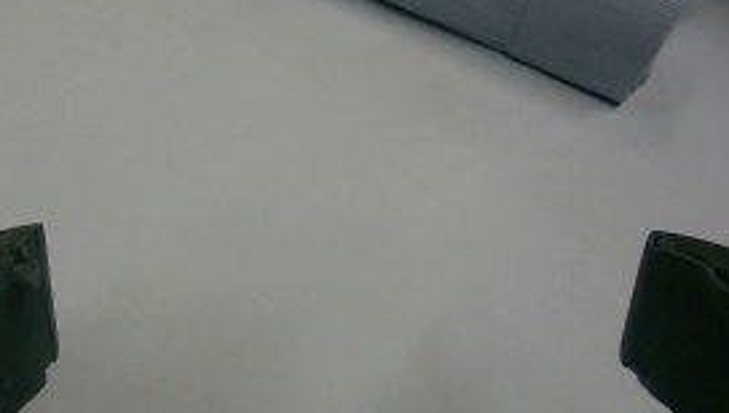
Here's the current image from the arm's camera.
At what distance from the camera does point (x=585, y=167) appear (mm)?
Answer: Point (x=585, y=167) sits about 239 millimetres away.
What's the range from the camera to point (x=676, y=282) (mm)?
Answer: About 86 millimetres.
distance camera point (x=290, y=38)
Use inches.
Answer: Around 10.3 inches.
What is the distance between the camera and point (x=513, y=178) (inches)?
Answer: Roughly 8.9 inches from the viewpoint.
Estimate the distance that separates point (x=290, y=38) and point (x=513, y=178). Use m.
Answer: The distance is about 0.115 metres.
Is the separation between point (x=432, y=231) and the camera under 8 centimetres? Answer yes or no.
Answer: no
